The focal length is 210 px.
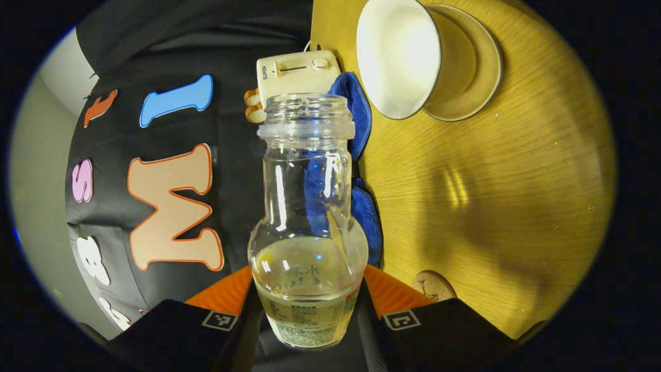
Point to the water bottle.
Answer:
(307, 227)

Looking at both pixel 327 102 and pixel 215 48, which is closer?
pixel 327 102

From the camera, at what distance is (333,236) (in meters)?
0.083

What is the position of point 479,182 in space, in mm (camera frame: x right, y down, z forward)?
(108, -2, 118)

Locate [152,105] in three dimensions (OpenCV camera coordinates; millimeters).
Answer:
(-601, -315, 447)

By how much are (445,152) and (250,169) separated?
0.444m

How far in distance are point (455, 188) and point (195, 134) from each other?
599 mm

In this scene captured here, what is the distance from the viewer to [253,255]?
0.083m

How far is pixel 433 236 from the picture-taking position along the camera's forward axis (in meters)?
0.184

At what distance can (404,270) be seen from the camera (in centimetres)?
24.7

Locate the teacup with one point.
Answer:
(400, 54)

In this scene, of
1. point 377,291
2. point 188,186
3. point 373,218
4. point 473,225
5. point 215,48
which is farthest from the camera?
point 215,48

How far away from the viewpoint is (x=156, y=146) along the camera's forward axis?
1.408ft

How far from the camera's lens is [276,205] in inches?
3.17

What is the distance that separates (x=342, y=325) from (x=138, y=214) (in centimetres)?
61.4

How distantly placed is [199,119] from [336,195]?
0.588m

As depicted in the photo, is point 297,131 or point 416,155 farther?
point 416,155

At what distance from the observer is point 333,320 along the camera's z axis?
8.1 cm

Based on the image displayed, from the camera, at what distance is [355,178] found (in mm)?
341
